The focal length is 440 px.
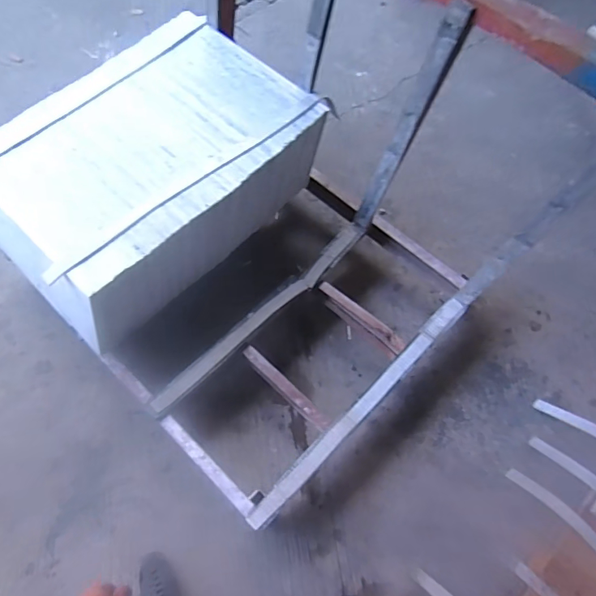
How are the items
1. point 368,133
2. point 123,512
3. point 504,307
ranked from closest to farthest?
point 123,512 < point 504,307 < point 368,133

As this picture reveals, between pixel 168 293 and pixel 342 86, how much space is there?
4.829ft

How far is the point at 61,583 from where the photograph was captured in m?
1.159

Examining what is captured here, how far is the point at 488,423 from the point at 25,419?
5.031 feet

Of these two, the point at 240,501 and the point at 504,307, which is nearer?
the point at 240,501

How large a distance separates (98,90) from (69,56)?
1190mm

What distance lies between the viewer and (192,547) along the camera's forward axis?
1.203 meters

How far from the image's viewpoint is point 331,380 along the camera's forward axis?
4.994 feet

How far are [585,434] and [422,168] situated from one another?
3.998 feet

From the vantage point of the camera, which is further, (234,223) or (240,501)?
(234,223)

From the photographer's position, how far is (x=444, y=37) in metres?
1.066

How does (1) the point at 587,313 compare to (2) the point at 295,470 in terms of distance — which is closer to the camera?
(2) the point at 295,470

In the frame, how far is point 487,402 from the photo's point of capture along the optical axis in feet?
5.099

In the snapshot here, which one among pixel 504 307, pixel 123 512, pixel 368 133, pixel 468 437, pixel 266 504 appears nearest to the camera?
pixel 266 504

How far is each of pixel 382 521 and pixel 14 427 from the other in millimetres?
1227

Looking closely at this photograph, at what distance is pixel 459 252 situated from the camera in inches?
70.64

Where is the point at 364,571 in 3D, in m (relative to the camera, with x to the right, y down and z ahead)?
(0.190, 0.820, 1.293)

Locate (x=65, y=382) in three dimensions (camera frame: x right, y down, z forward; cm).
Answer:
(-78.1, 28.6, 137.3)

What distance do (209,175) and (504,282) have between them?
114.2 cm

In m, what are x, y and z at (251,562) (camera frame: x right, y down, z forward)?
(-0.136, 0.744, 1.179)

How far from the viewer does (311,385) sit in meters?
1.484

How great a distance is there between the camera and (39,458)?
4.230 ft

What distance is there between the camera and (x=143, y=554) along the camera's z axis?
1210mm
